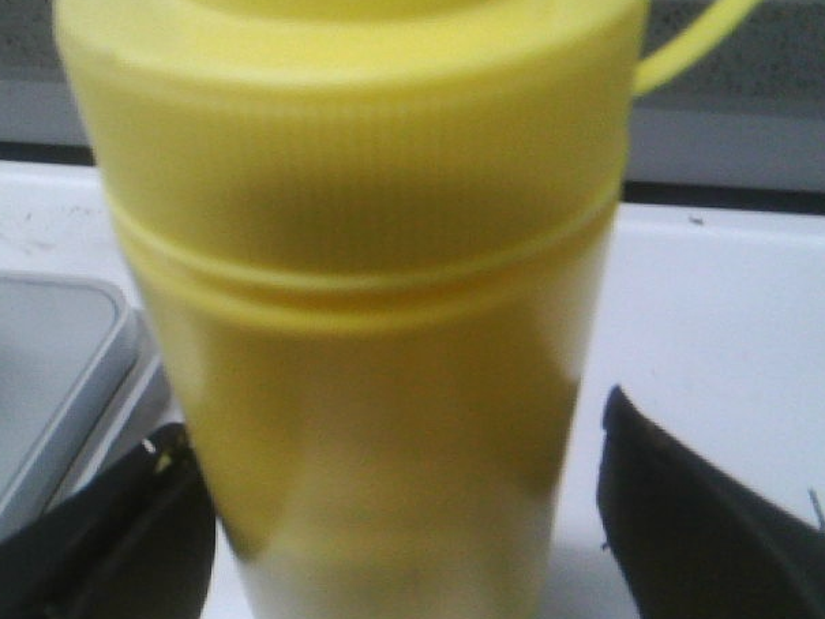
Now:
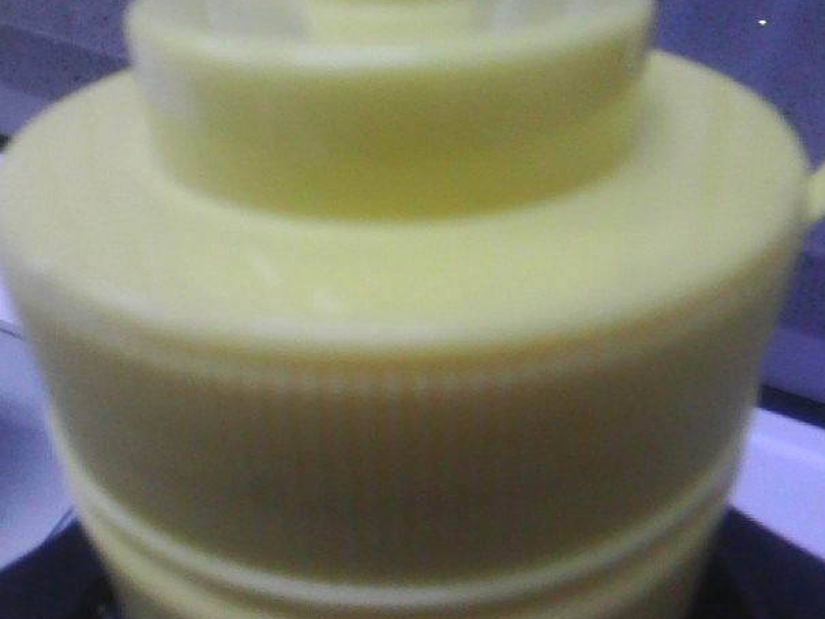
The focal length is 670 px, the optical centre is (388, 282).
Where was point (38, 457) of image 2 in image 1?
[7, 373]
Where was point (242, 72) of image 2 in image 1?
out of view
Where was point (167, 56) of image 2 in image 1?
out of view
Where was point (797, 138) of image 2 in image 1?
out of view
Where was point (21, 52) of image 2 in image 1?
out of view
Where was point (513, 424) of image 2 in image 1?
on the gripper
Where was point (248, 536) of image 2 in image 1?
on the gripper
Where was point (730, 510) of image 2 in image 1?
on the gripper
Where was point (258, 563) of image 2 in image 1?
on the gripper
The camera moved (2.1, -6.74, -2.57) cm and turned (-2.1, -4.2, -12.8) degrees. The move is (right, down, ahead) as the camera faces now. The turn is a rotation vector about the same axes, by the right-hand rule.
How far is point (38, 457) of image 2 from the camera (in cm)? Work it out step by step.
Match in image 1: (7, 373)
Lens distortion: small
With the camera's turn undone = (7, 373) rotated by (2.1, 4.2, 12.8) degrees = (62, 268)
Disparity in y = 268 − 457 = -189 px
Pixels from centre = 268 − 282 = -14 px
Depth = (focal length × move down − pixels from centre × move ahead) / disparity = (670 × (-6.74) − (-14) × (-2.57)) / (-189) = (-4515.8 − 35.98) / (-189) = -4551.78 / (-189) = 24.1 cm
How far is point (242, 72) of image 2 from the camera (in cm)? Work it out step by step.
Match in image 1: out of view, so can't triangulate
Depth by eye ≈ 12.5 cm
